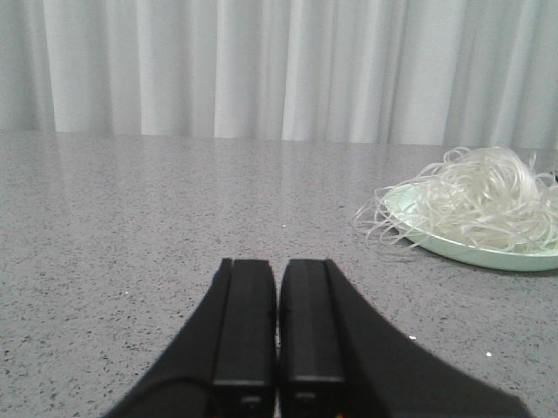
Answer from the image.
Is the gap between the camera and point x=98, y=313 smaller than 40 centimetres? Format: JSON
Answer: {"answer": true}
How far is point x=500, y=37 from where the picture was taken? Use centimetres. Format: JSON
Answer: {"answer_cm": 76.9}
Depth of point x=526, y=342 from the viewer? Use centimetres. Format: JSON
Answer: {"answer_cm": 26.7}
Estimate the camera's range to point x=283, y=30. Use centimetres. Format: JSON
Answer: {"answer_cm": 74.4}
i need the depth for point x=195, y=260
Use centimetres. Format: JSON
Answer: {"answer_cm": 34.7}
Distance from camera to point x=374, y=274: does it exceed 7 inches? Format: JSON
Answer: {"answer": true}
